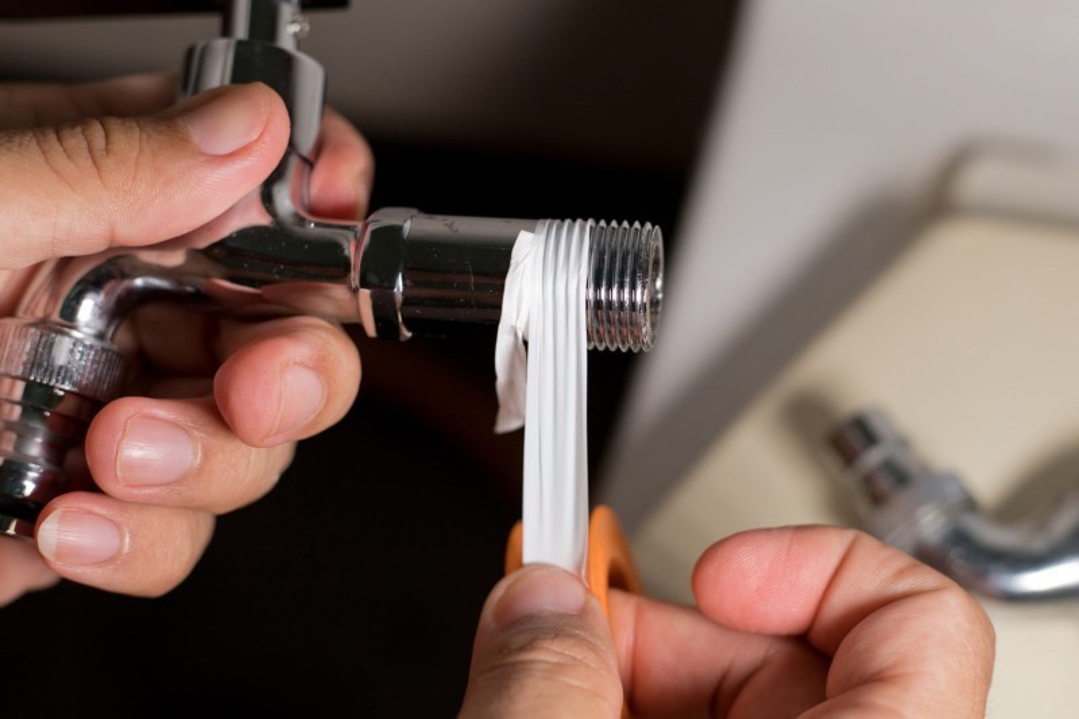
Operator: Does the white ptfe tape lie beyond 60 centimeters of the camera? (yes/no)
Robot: No
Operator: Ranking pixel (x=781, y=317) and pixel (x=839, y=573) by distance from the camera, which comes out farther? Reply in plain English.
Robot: Probably pixel (x=781, y=317).
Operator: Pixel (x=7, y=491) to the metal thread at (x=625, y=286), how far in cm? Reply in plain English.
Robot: approx 10.8 centimeters
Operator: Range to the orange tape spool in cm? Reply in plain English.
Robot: Its depth is about 28.1 centimeters.
